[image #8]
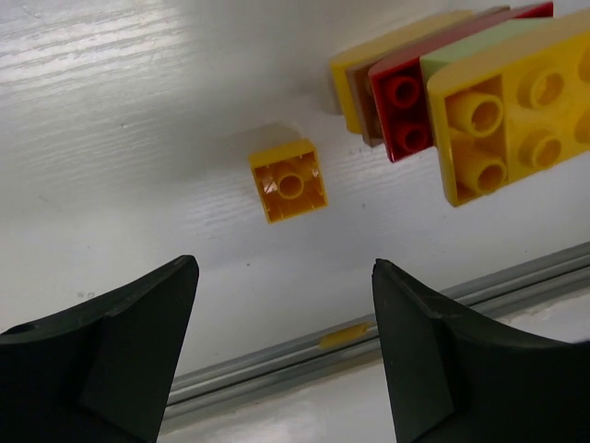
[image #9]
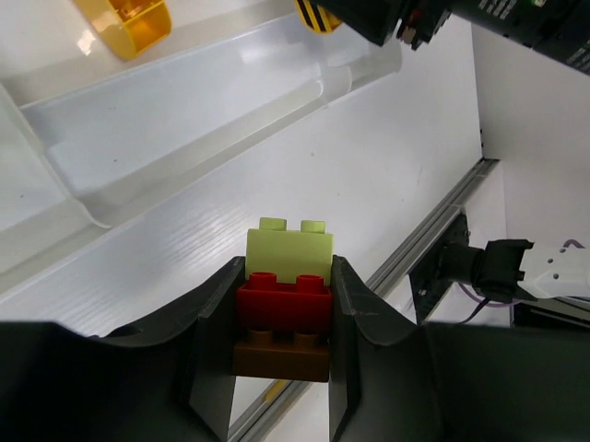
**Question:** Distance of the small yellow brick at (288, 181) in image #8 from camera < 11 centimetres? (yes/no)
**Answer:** No

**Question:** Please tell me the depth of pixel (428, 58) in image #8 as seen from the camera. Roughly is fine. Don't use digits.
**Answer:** Eleven centimetres

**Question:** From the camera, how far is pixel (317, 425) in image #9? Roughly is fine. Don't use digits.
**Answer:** Forty-five centimetres

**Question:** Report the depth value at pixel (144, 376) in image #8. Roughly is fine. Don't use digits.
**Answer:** Ten centimetres

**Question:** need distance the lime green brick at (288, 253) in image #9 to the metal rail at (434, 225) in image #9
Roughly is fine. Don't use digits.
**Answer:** Fifty-two centimetres

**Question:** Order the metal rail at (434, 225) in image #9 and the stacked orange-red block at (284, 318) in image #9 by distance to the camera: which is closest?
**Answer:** The stacked orange-red block

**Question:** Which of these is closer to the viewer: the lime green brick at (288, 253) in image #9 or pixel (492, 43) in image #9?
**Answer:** The lime green brick at (288, 253) in image #9

